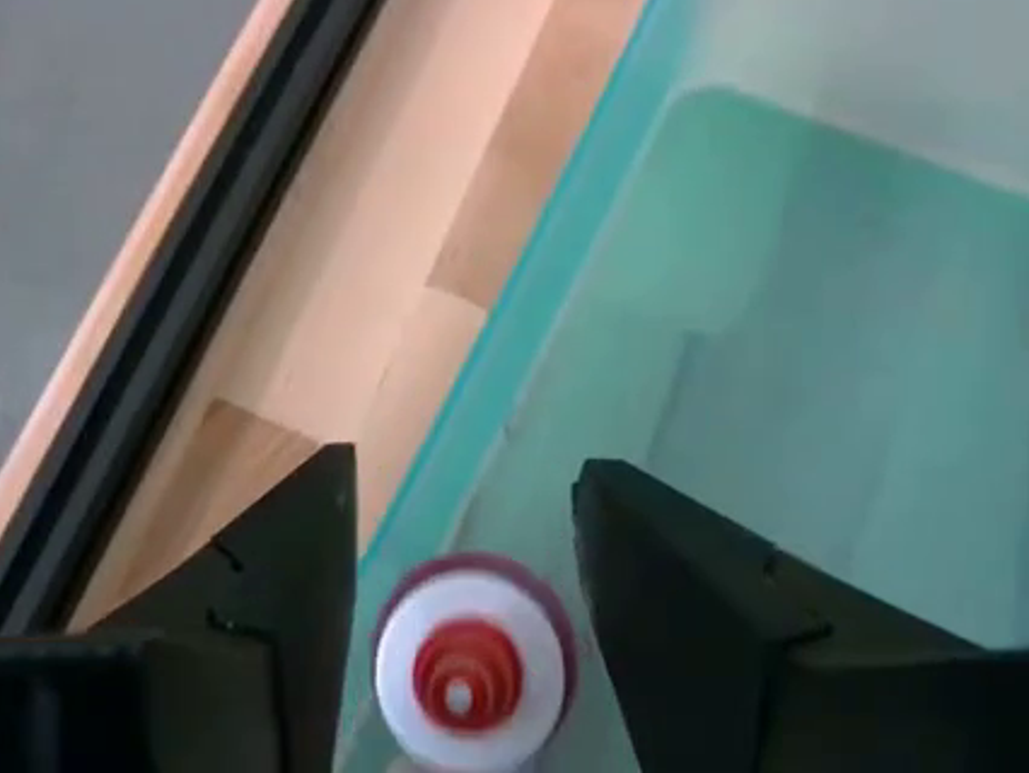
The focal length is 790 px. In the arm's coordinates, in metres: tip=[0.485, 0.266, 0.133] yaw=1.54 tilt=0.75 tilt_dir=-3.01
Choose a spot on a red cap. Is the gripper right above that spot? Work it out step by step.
Red cap: pixel (467, 665)
Where the gripper would land: (502, 568)
Gap right in the image ≈ -0.002 m
Gap up in the image ≈ -0.024 m
Image right, in the arm's axes = (cos(yaw), sin(yaw)) = (cos(1.54), sin(1.54)) = (0.031, 1.000)
Image up, in the arm's axes = (-sin(yaw), cos(yaw)) = (-1.000, 0.031)
Move = gap right × image right + gap up × image up = -0.002 × (0.031, 1.000) + (-0.024) × (-1.000, 0.031) = (0.024, -0.003) m
New position = tip + move = (0.485, 0.266) + (0.024, -0.003) = (0.509, 0.263) m
Length of the move = √(0.024² + (-0.003)²) = 0.024 m
Lined up (within 0.02 m)? 0.024 ≥ 0.02, so no
